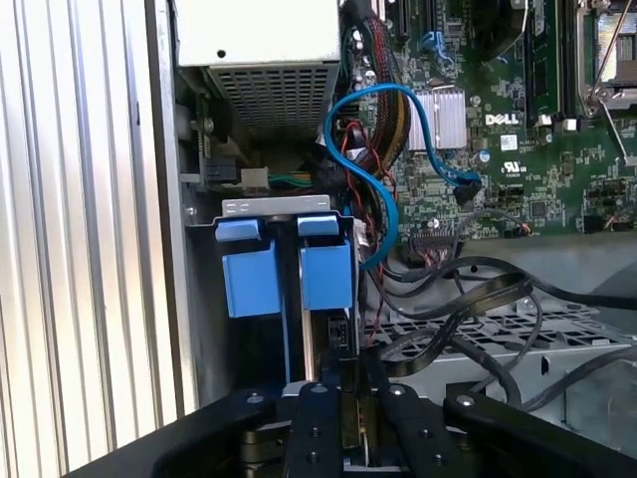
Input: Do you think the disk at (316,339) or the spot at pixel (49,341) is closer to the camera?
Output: The disk at (316,339)
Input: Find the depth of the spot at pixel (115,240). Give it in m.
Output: 0.309 m
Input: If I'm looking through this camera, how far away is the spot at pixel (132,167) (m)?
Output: 0.308 m
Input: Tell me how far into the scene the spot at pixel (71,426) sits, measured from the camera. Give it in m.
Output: 0.310 m
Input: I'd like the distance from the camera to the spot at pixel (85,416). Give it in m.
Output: 0.311 m
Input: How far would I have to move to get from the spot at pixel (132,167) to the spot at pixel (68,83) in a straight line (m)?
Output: 0.080 m
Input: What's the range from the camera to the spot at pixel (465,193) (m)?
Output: 0.300 m
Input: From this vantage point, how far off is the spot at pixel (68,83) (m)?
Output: 0.301 m
